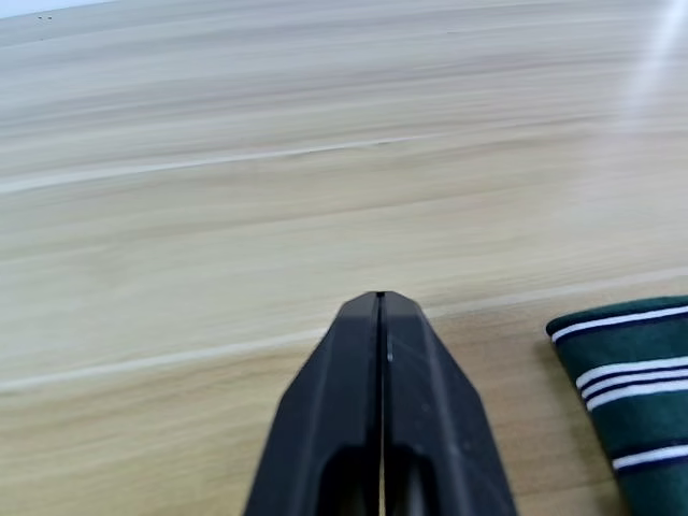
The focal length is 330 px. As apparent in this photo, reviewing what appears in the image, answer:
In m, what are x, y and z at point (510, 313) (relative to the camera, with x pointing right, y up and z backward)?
(0.057, -0.013, -0.121)

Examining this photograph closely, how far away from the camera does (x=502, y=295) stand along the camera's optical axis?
125mm

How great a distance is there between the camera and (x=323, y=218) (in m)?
0.152

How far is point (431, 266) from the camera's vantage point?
13.4 cm

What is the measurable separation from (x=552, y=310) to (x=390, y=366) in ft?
0.290

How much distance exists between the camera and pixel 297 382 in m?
0.063

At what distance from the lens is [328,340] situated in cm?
7.0

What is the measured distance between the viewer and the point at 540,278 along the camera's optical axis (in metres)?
0.129

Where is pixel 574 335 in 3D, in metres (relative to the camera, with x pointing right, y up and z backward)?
(0.070, -0.019, -0.104)

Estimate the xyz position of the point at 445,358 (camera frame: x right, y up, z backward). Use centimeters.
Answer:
(1.8, -1.6, -6.6)

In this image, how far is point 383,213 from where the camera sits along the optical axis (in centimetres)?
15.4

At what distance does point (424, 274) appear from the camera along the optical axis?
5.20 inches

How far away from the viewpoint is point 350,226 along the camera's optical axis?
0.489 ft

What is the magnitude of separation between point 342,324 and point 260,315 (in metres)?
0.059
